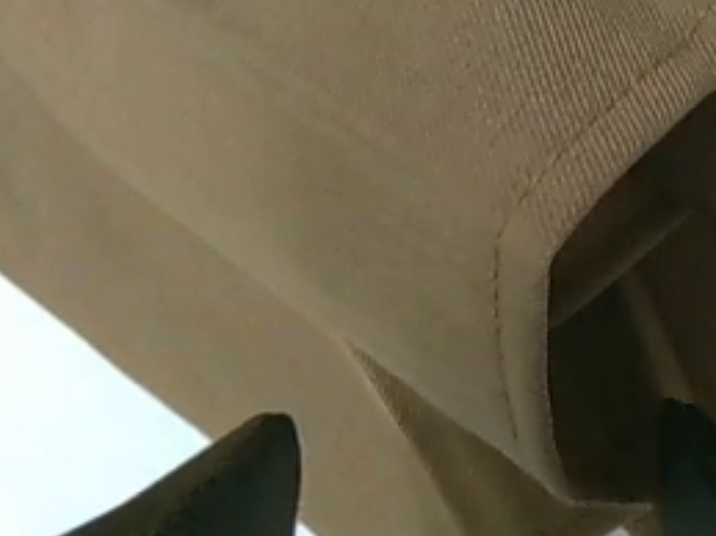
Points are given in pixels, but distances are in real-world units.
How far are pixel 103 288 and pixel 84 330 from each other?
0.43 inches

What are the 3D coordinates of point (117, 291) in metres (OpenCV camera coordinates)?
(-0.041, 0.004, 0.198)

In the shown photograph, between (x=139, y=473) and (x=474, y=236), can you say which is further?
(x=139, y=473)

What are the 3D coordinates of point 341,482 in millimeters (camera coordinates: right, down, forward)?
(-2, 35, 179)

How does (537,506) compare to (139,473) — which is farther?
(139,473)

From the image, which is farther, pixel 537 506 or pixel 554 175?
pixel 537 506

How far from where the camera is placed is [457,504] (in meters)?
0.16

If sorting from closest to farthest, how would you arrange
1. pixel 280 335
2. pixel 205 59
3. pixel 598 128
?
pixel 598 128, pixel 205 59, pixel 280 335

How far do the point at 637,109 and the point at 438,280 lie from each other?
30mm

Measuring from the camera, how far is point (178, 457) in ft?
0.77

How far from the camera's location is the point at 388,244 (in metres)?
0.12

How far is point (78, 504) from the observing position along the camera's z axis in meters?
0.26

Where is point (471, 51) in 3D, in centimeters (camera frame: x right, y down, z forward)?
(1.2, -2.2, 10.9)

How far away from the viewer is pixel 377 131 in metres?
0.12

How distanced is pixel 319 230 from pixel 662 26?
4.9 centimetres

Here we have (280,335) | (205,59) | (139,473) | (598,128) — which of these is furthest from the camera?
(139,473)

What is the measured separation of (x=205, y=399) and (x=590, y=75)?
111mm

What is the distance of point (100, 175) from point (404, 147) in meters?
0.09

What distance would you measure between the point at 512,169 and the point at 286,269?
43 mm

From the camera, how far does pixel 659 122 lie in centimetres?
10.1

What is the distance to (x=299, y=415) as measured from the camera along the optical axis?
0.592ft

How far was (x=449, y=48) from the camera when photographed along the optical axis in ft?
0.36

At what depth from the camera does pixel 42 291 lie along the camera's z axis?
0.21 metres
